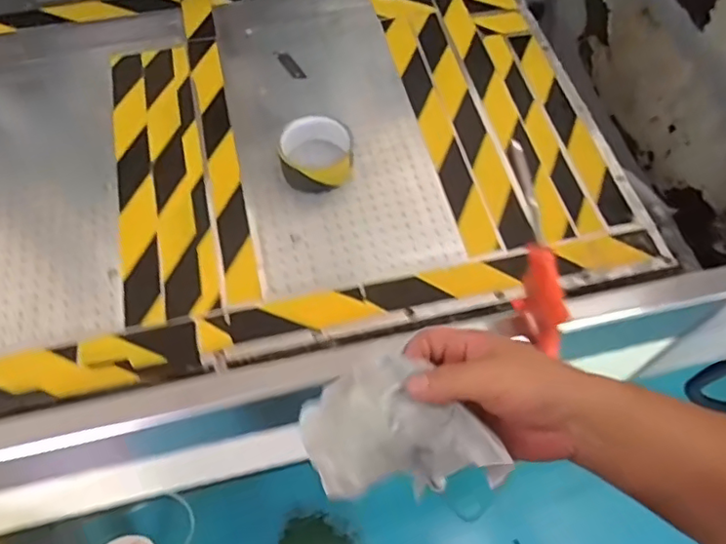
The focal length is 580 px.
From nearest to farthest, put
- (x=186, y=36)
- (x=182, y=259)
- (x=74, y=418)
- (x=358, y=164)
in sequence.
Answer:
(x=74, y=418), (x=182, y=259), (x=358, y=164), (x=186, y=36)

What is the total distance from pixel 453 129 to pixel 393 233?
17.6 centimetres

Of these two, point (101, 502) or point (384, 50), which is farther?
point (384, 50)

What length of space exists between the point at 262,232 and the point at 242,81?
244 mm

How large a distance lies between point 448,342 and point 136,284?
0.364 m

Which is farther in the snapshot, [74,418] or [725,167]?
[725,167]

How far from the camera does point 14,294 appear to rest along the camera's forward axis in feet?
1.971

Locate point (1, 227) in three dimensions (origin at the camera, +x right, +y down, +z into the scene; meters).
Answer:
(-0.398, -0.049, 0.643)

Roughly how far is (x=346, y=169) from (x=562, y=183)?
10.07 inches

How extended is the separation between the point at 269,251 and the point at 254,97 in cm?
24.1

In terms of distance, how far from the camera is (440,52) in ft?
2.632

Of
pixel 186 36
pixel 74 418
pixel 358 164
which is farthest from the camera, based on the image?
pixel 186 36

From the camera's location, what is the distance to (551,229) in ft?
2.174

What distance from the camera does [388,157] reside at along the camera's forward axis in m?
0.707

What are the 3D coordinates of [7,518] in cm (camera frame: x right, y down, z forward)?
(-38.0, 26.3, 62.1)

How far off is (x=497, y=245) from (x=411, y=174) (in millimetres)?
135

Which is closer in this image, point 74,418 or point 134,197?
point 74,418

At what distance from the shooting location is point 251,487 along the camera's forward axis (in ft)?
4.176

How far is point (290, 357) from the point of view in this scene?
58.4 centimetres

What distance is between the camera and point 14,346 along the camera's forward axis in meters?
0.572

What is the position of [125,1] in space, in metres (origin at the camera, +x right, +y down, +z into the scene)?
(-0.340, -0.387, 0.837)

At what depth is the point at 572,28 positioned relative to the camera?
1107 millimetres

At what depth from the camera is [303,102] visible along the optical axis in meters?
0.753
